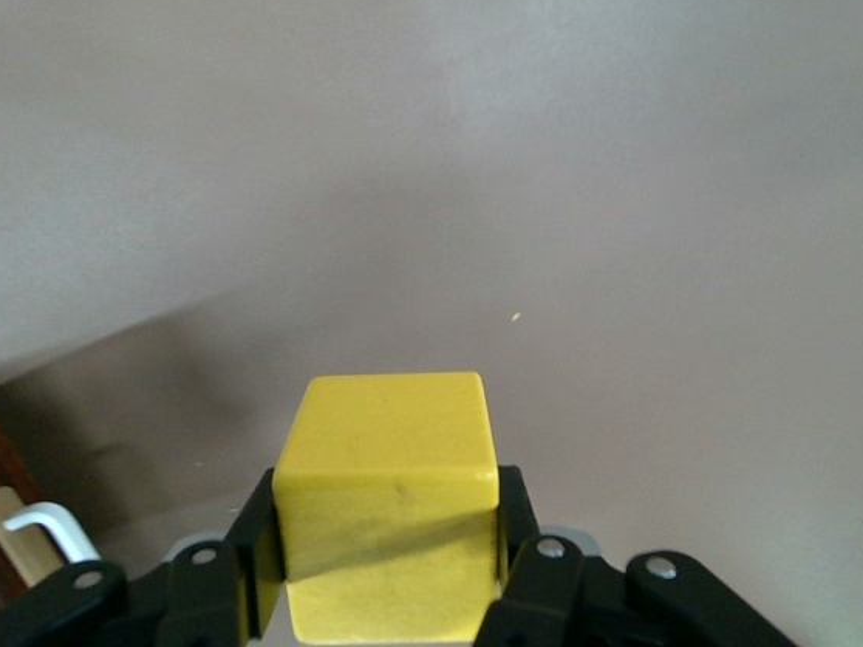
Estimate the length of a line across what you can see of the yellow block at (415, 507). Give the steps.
Actual size: about 4.8 cm
Edges: (277, 510), (495, 506)
Apparent size = sqrt((495 - 277)^2 + (510 - 506)^2) = 218 px
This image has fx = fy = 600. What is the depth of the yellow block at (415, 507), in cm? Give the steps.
Distance from the camera = focal length * actual size / apparent size = 600 * 4.8 / 218 = 13.2 cm
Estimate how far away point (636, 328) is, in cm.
49.6
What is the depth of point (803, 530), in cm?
54.5
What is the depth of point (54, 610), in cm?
10.0
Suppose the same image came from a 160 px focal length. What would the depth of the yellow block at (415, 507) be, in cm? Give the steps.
Distance from the camera = focal length * actual size / apparent size = 160 * 4.8 / 218 = 3.5 cm
